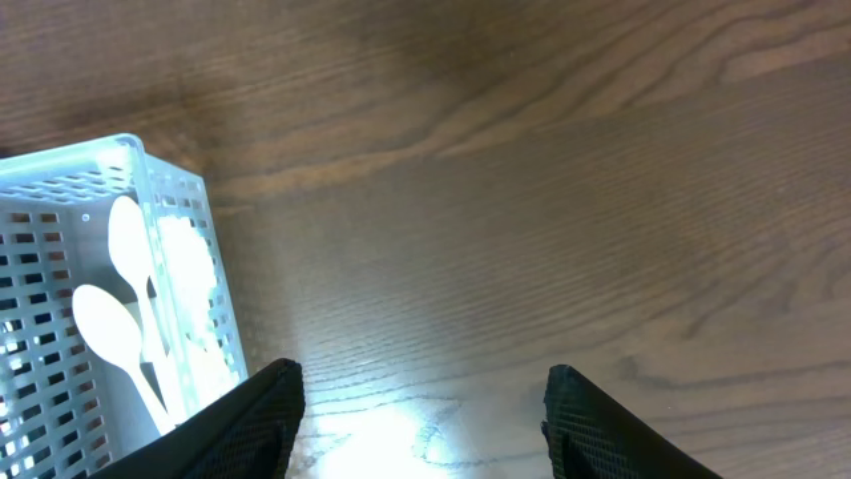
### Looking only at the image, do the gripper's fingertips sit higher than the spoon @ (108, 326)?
No

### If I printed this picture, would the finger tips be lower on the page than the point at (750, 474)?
No

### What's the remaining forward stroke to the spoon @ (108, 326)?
6.8 inches

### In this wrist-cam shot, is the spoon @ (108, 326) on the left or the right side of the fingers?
Left

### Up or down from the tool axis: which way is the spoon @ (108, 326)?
Down

